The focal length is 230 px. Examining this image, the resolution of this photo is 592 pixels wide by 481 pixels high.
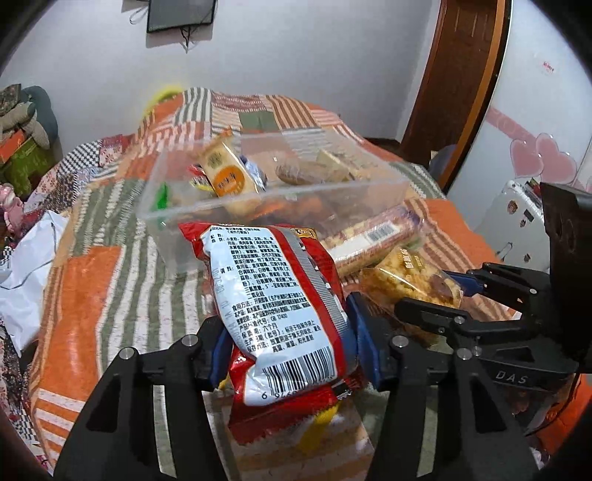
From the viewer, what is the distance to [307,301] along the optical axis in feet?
0.313

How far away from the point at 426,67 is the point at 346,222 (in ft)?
7.583

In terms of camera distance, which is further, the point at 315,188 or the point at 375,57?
the point at 375,57

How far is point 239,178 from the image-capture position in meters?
0.193

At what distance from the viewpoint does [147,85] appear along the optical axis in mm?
922

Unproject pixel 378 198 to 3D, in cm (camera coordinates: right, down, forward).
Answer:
(8.2, -4.1, 21.6)

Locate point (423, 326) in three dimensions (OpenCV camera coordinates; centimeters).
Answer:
(7.9, 5.5, 11.9)

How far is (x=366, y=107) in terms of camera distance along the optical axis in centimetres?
171.7

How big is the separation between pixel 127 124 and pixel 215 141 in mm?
1466

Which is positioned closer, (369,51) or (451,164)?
(451,164)

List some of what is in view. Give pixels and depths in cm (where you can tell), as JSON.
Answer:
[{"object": "red snack packet", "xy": [278, 307], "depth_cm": 8.7}, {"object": "flat box", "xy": [296, 448]}, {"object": "clear plastic bin", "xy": [333, 192]}]

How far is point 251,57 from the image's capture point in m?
1.091

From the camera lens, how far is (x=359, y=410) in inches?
4.47

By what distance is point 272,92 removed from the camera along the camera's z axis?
1.346 metres

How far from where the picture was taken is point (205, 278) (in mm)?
191

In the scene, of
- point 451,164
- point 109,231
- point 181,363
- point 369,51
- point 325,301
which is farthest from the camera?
point 369,51

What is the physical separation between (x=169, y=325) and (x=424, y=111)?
2363mm

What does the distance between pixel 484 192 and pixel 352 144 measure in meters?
1.071
